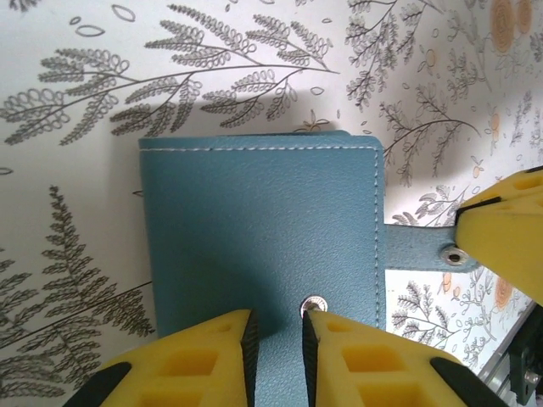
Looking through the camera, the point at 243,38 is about 107 mm away.
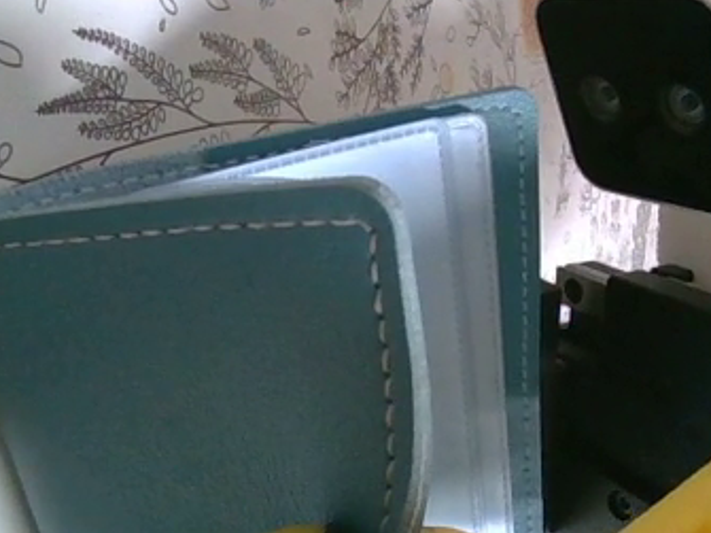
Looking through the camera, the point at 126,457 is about 101 mm away.
